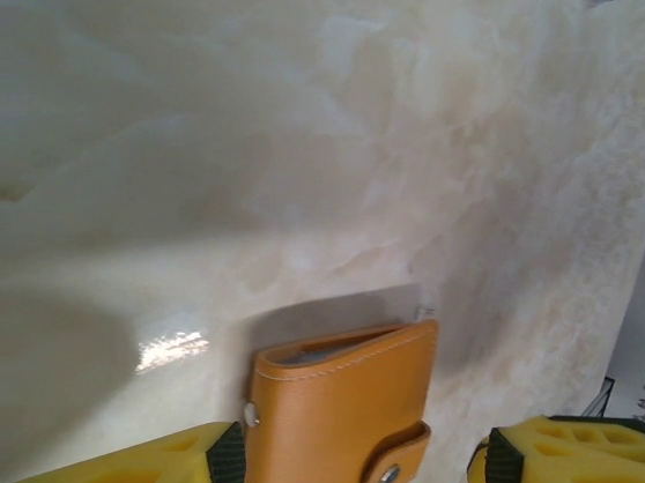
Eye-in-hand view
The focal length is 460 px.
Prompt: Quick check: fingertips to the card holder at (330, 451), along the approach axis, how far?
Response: 29 mm or so.

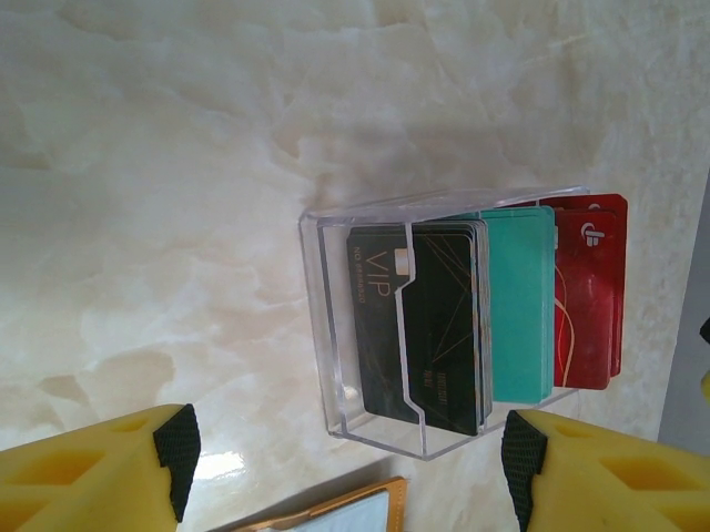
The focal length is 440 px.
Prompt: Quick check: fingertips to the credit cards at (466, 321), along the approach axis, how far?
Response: 73 mm or so.

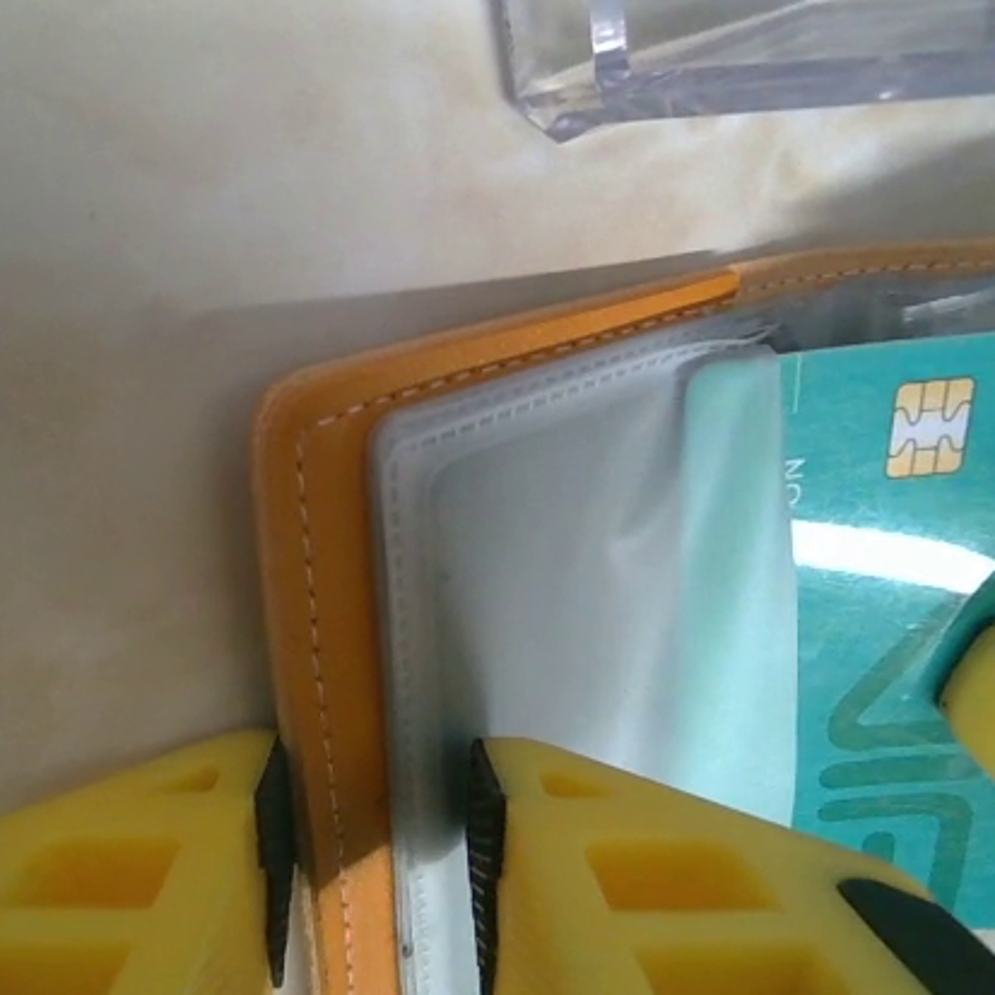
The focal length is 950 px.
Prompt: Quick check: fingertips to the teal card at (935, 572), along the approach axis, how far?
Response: 23 mm or so.

